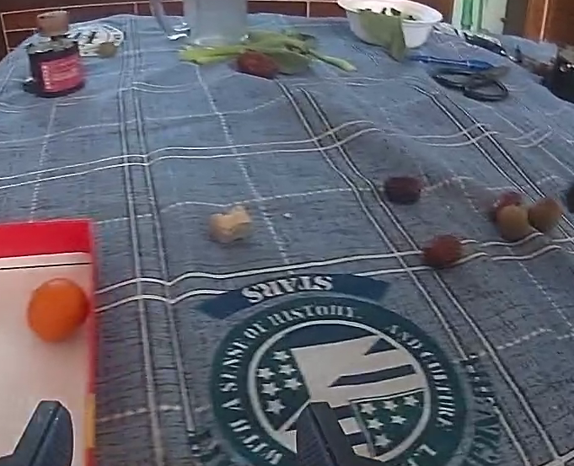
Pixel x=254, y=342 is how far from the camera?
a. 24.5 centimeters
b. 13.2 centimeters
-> a.
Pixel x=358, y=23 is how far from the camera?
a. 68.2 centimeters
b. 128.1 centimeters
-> a.
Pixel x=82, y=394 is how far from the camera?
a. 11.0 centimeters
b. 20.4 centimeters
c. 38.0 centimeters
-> b.
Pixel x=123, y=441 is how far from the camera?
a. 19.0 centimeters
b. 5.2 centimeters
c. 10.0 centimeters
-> a.
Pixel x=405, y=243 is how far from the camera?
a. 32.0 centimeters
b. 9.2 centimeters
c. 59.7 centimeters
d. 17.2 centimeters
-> a.
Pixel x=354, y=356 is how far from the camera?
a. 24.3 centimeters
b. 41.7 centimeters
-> a.
